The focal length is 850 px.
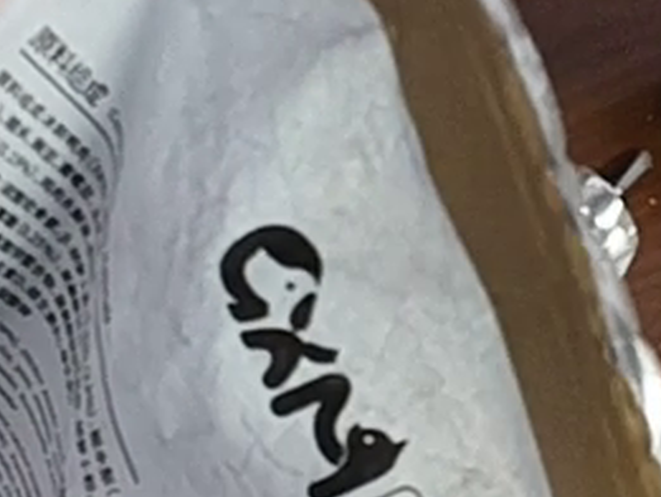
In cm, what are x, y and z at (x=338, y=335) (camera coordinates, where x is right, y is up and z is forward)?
(0.1, -1.2, 12.0)

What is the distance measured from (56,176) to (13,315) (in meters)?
0.034

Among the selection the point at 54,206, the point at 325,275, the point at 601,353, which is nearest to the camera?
the point at 601,353

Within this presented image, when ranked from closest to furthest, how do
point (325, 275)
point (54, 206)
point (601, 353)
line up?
point (601, 353) → point (325, 275) → point (54, 206)

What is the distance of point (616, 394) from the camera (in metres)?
0.100

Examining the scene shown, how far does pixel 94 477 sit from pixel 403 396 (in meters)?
0.058

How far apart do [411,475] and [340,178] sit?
0.141ft

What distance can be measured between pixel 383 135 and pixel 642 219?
43.8 centimetres

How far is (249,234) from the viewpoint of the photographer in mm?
122

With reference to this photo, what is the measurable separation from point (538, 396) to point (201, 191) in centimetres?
5.7

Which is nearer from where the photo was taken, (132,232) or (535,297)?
(535,297)

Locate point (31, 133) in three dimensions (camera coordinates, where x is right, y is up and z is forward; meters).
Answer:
(-0.054, 0.020, 0.148)

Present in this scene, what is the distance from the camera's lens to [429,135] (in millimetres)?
111

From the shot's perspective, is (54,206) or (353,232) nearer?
(353,232)

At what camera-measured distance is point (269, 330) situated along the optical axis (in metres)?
0.122

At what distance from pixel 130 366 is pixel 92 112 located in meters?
0.047

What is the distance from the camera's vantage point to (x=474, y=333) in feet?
0.374

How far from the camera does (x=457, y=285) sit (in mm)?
114

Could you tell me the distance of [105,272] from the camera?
14.0 cm

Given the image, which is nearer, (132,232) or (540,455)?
(540,455)

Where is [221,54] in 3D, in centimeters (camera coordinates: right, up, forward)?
(-1.7, 2.9, 12.9)

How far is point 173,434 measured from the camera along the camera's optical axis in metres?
0.128

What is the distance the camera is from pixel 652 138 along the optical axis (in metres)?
0.539
